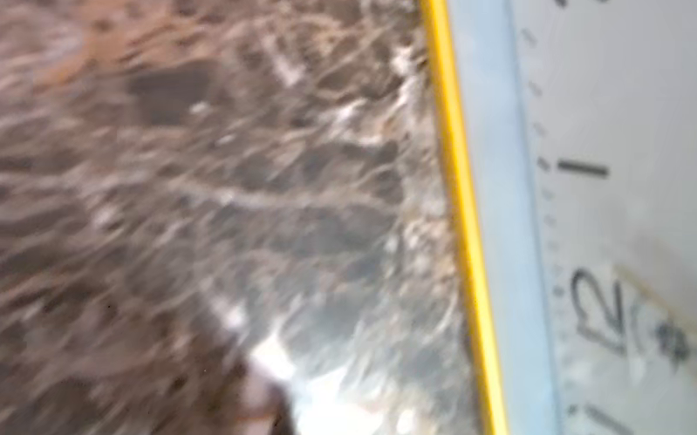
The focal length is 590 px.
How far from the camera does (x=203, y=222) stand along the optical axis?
89 mm

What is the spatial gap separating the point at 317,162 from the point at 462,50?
0.029m

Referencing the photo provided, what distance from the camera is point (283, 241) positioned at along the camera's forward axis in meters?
0.096

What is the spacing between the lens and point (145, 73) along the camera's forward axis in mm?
82

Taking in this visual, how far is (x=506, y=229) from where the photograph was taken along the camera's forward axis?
0.103m

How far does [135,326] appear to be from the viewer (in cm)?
8.7

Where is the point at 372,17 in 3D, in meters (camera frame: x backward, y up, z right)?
(-0.096, 0.032, 0.004)

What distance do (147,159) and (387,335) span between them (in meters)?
0.051

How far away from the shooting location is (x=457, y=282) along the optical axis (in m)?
0.113

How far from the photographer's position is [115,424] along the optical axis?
0.089 m

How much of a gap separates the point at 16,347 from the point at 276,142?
1.82 inches

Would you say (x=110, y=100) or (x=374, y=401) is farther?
(x=374, y=401)

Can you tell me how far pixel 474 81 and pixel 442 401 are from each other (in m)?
0.057

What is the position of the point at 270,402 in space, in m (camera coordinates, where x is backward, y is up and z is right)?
(-0.100, -0.028, -0.013)

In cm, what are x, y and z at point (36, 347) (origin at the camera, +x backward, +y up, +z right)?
(-8.2, -1.7, -4.4)

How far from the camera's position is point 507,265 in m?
0.105

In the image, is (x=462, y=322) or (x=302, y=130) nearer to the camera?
(x=302, y=130)

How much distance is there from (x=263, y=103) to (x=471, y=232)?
43 mm

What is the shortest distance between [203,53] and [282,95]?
0.54 inches

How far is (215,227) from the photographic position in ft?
0.296
